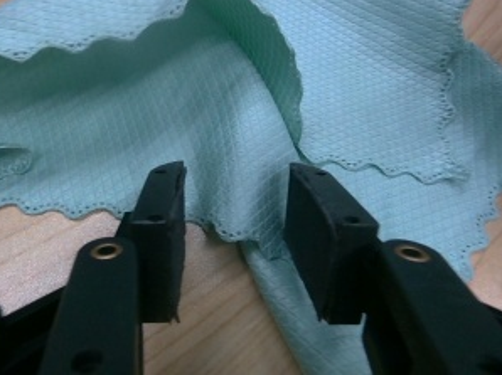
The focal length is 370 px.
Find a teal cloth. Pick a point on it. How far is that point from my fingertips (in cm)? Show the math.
Where the fingertips would meet: pixel (231, 197), depth ~ 11.4 cm
Teal cloth: pixel (243, 73), depth ~ 10.7 cm
Forward = object depth - fingertip depth = 10.7 - 11.4 = -0.7 cm
Right of the fingertips ~ 0.3 cm
Down from the fingertips ~ -3.7 cm
Straight-line distance = sqrt(forward**2 + right**2 + down**2) = sqrt((-0.7)**2 + 0.3**2 + (-3.7)**2) = 3.8 cm
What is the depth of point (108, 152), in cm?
11.9
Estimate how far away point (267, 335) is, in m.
0.10
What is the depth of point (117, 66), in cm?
11.8
